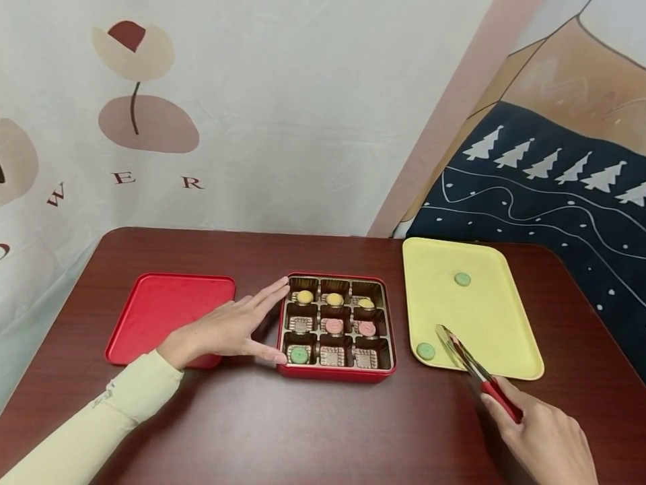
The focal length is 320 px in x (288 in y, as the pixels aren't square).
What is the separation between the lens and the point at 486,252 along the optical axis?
71.7 centimetres

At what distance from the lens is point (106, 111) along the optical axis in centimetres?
44.1

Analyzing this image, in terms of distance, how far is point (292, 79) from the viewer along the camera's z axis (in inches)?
16.65

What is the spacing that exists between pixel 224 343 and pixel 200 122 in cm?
36.0

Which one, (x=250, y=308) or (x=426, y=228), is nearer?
(x=250, y=308)

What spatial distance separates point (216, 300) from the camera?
0.566 m

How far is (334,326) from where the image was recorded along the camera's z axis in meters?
0.556

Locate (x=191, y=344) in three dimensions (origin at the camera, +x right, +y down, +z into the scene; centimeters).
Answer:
(-16.8, 14.5, 39.4)

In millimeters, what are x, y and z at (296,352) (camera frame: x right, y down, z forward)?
(-44, 197, 514)

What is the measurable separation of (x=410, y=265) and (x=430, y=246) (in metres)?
0.071

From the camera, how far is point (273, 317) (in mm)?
577

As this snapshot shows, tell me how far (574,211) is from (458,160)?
0.921 ft

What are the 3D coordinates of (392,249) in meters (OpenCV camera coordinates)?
(0.153, 0.017, 0.715)

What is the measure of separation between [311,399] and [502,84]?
1.943 ft

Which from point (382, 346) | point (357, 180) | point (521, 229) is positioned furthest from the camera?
point (521, 229)

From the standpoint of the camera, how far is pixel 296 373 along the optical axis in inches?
19.14

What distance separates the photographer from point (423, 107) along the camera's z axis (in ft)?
1.539

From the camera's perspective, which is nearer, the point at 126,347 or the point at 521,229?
the point at 126,347

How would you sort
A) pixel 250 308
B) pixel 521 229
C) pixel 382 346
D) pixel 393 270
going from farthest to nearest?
pixel 521 229 → pixel 393 270 → pixel 382 346 → pixel 250 308

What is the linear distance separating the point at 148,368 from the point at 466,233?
0.685 m

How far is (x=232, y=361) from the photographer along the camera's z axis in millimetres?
511

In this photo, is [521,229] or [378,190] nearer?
[378,190]

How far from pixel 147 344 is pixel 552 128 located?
0.762 m
